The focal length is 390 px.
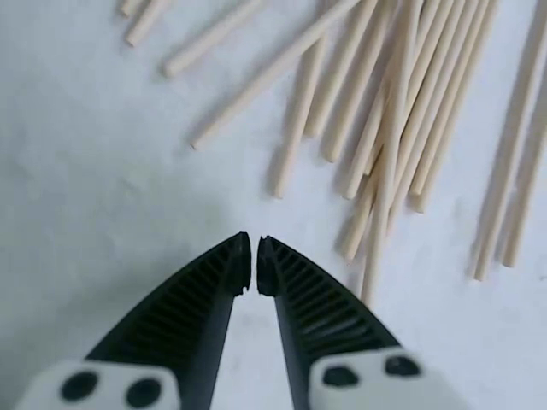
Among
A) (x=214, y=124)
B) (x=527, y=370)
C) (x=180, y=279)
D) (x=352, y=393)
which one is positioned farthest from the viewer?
(x=527, y=370)

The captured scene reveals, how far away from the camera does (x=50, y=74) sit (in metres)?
0.13

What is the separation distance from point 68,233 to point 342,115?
0.379 ft

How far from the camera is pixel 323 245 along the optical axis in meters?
0.17

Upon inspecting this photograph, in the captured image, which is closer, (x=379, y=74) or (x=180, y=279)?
(x=180, y=279)

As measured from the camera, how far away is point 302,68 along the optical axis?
163 mm

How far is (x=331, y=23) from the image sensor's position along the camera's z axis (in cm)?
16.1

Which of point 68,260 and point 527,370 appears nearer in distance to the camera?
point 68,260

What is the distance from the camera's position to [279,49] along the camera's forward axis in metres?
0.16

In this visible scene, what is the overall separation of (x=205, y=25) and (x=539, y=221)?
0.19m

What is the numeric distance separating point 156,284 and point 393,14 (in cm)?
15.1

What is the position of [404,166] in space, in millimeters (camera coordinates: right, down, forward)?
(60, -15, 173)

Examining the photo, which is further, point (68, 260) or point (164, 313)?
point (68, 260)

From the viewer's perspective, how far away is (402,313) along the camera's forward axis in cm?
17.9

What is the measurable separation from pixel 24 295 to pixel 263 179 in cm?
9.3

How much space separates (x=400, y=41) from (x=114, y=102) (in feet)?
0.40

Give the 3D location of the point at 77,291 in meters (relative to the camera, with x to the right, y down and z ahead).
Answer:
(-0.066, 0.032, 0.135)

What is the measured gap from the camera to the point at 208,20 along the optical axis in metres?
0.15

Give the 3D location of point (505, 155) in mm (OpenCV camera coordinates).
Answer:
(120, -23, 197)

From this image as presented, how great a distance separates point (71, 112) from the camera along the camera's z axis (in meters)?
0.14

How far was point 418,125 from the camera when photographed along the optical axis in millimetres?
175

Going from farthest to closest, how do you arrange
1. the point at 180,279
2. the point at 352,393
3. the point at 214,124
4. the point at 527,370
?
1. the point at 527,370
2. the point at 214,124
3. the point at 180,279
4. the point at 352,393

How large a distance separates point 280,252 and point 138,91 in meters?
0.08
